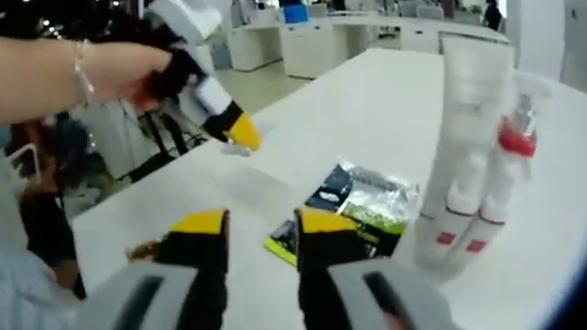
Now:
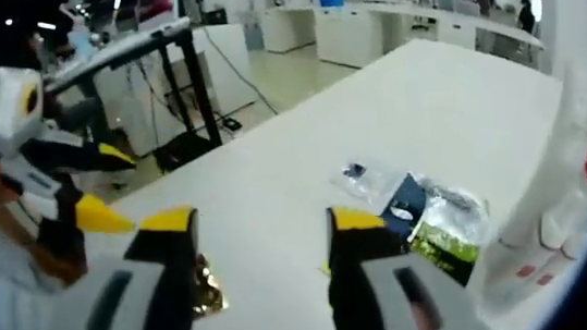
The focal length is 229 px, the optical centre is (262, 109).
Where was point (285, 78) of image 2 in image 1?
[254, 96]
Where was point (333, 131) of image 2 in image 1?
[277, 136]
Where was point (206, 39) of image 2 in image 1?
hidden
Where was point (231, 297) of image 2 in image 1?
hidden
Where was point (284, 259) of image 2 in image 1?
hidden
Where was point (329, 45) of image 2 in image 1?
[295, 60]
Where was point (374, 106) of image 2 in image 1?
[316, 113]
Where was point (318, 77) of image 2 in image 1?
[285, 93]
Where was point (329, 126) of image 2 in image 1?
[274, 133]
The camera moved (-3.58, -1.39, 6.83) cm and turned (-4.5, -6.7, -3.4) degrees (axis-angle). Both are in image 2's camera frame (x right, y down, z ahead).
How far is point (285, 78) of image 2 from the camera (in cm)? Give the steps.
In image 1: (254, 96)
Lens distortion: small
With the camera's turn undone = (254, 96) rotated by (4.5, 6.7, 3.4) degrees = (282, 78)
Parallax in x = 282 - 285 = -3 px, too small to triangulate
Depth by eye ~ 258.8 cm
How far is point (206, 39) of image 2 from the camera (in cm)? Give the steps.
In image 1: hidden, so can't triangulate
Depth by eye ~ 181.1 cm
